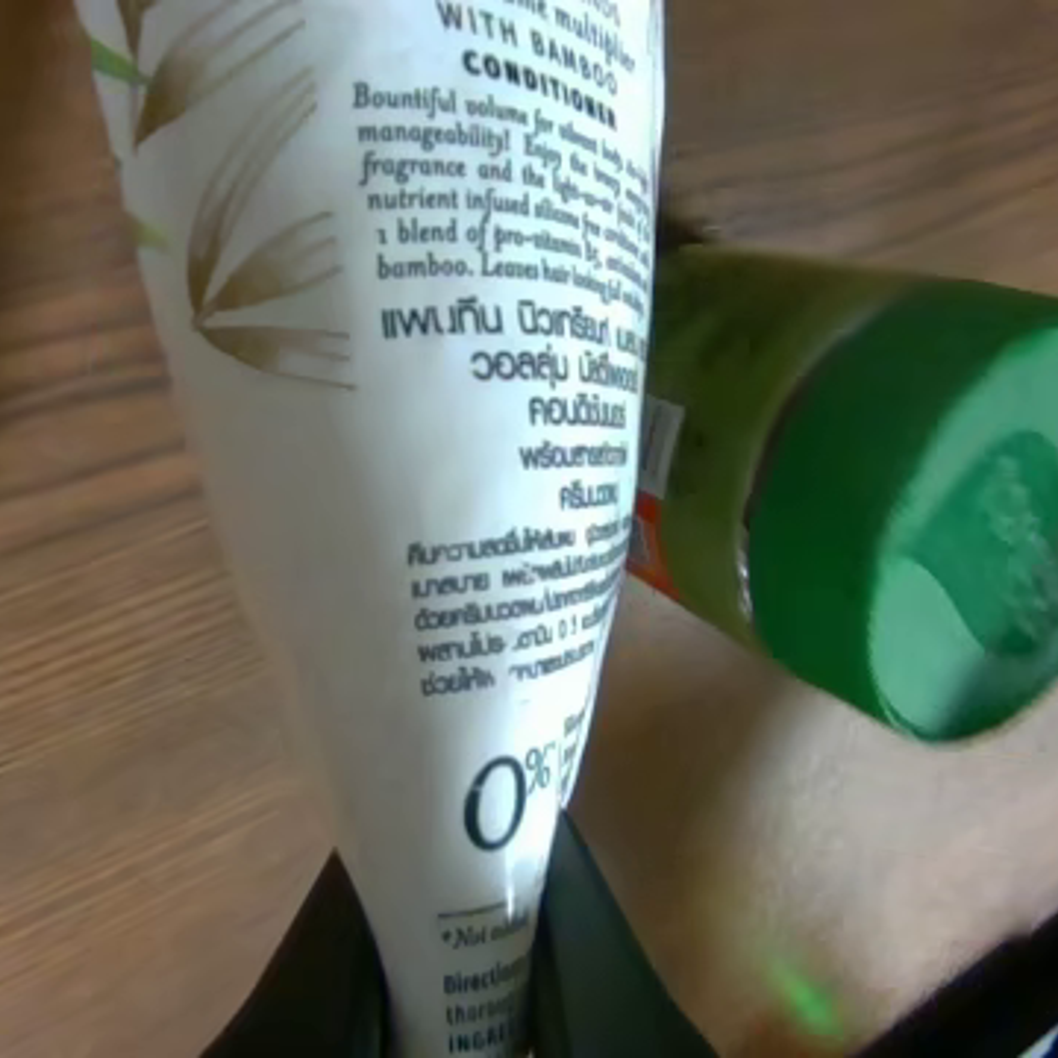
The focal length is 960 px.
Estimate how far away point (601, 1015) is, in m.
0.058
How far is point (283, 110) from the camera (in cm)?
6.4
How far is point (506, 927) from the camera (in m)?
0.070
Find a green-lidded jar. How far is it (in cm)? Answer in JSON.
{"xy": [909, 424], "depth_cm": 12.7}
